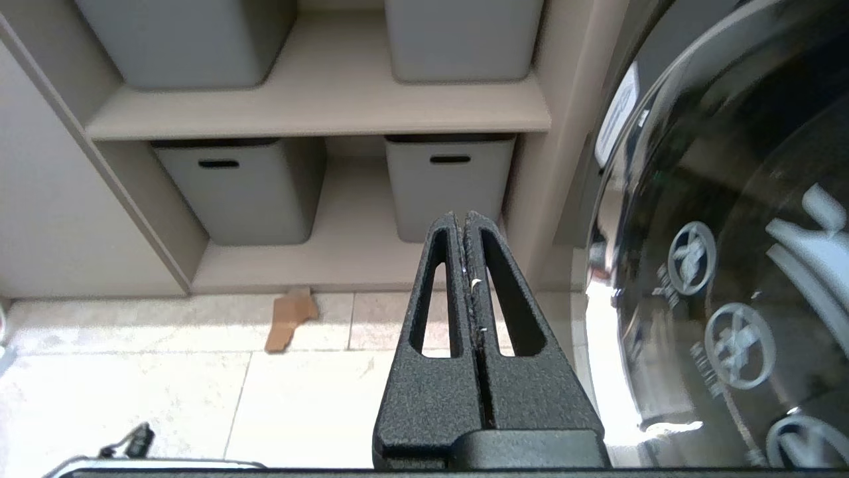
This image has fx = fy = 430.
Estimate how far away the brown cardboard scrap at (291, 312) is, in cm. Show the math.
Physical size: about 12.4 cm
Edge pixels: (268, 336), (310, 294)
Size in pixels = sqrt((310 - 268)^2 + (336 - 294)^2) = 59 px
Depth = focal length * physical size / size in pixels = 430 * 12.4 / 59 = 90.4 cm
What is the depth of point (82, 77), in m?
0.658
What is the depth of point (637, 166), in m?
0.413
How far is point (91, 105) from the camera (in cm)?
67.6
